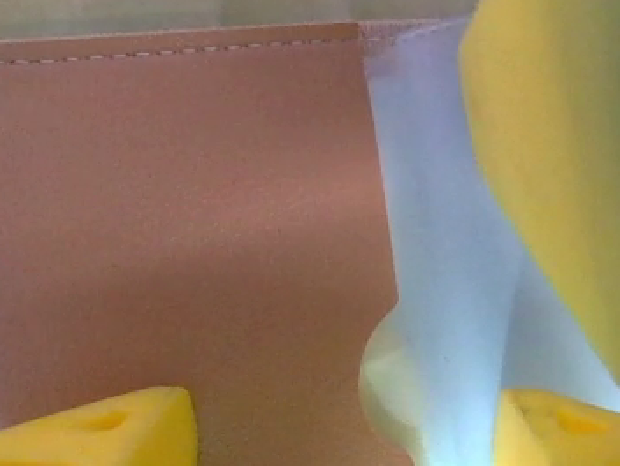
far object pixel (113, 431) vs the card near (446, 252): the card near (446, 252)
d(pixel (237, 108), the card near (446, 252)): 4 centimetres
spatial distance pixel (364, 76) to pixel (343, 385): 4 centimetres
